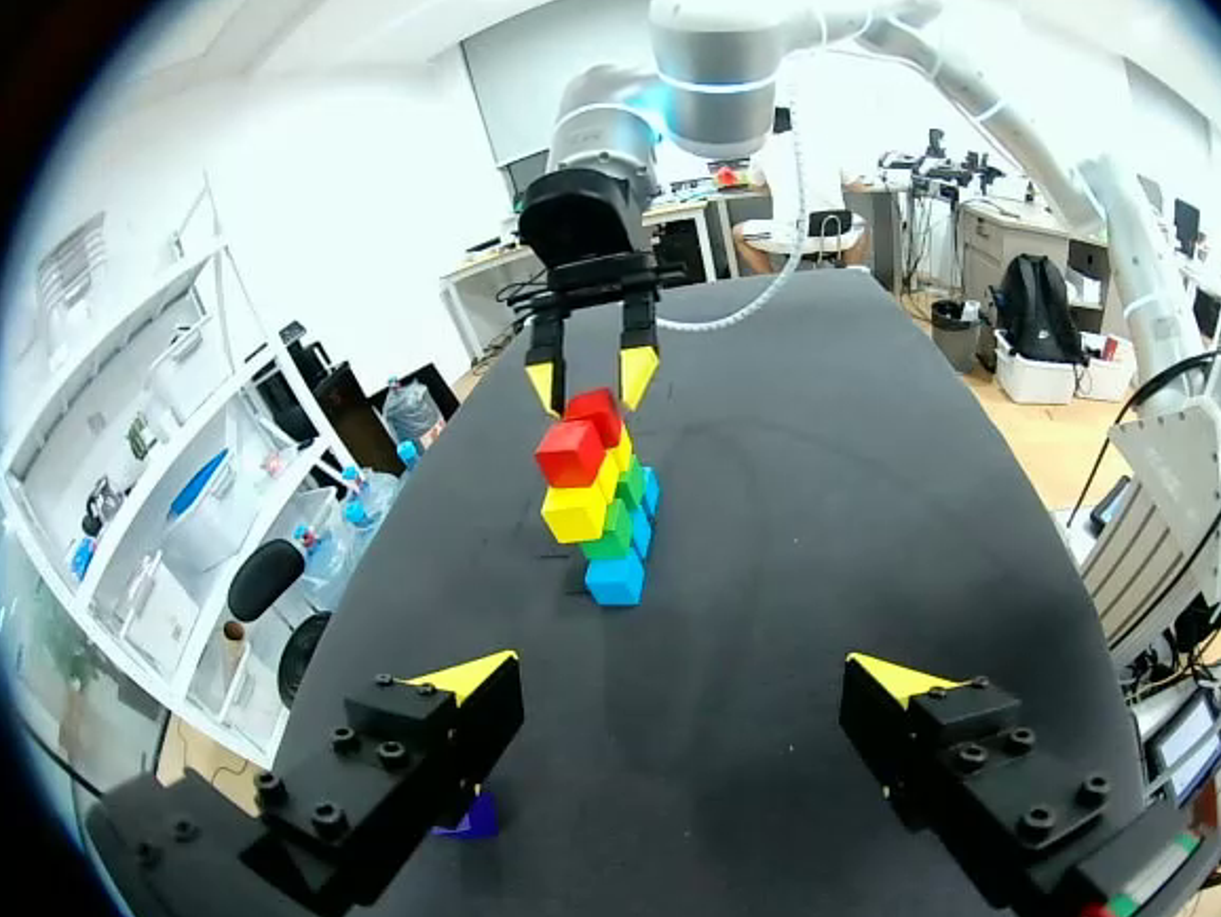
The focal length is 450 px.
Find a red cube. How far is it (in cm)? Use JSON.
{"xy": [571, 451], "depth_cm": 25.4}
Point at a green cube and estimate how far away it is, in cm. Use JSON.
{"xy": [613, 546], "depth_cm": 29.1}
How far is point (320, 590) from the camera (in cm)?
97.9
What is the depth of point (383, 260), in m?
1.930
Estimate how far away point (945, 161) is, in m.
1.354
